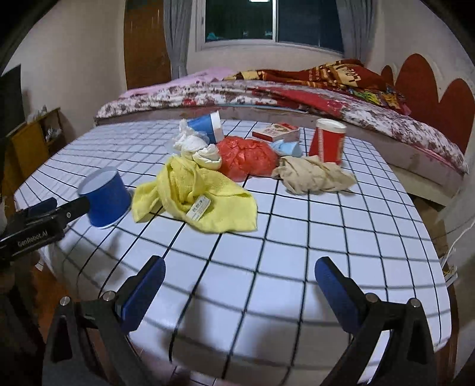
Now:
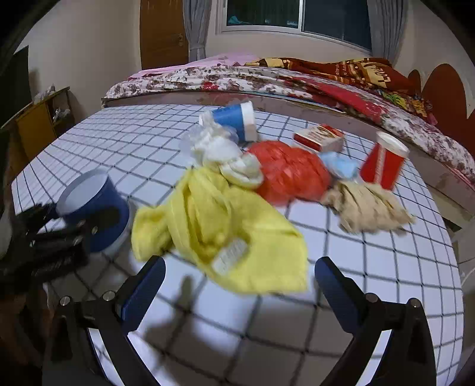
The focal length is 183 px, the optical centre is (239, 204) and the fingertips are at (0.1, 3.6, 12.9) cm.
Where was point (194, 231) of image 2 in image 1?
[174, 192]
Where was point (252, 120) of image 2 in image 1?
[219, 125]
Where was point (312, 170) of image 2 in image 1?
[260, 152]
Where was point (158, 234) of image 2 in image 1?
[151, 199]
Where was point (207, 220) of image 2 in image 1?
[182, 181]
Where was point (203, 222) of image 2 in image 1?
[179, 184]
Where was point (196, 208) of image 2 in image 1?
[175, 175]
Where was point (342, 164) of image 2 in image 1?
[285, 145]
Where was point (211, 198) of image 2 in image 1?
[184, 168]
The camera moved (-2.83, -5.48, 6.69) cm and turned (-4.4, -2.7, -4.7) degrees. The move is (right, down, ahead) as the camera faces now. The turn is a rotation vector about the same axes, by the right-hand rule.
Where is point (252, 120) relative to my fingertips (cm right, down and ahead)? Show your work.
In image 1: (219, 125)
Lens distortion: too large to triangulate
Depth by eye ≈ 24.5 cm
Right of the camera ≈ 1.9 cm
Down from the camera ≈ -12.2 cm
From the fingertips = (right, down, depth) - fingertips = (1.9, -12.2, 24.5) - (0.1, 3.6, 12.9) = (1.8, -15.8, 11.6) cm
Is that point where the fingertips would close? no
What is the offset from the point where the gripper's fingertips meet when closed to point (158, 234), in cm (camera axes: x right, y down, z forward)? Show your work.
In image 1: (151, 199)
Lens distortion: small
Without the rotation = (151, 199) rotated by (4.4, 2.7, 4.7) degrees = (162, 178)
Parallax in y = 178 - 234 = -56 px
Pixels from centre = 178 - 204 = -26 px
Depth = (focal length × move down - pixels from centre × move ahead) / parallax = (183 × (-5.48) - (-26) × 6.69) / (-56) = (-1002.84 - (-173.94)) / (-56) = -828.9 / (-56) = 14.8 cm
Right of the camera ≈ -7.1 cm
Down from the camera ≈ 2.6 cm
From the fingertips = (right, down, depth) - fingertips = (-7.1, 2.6, 14.8) - (0.1, 3.6, 12.9) = (-7.2, -1.0, 1.9) cm
Is that point where the fingertips would close? no
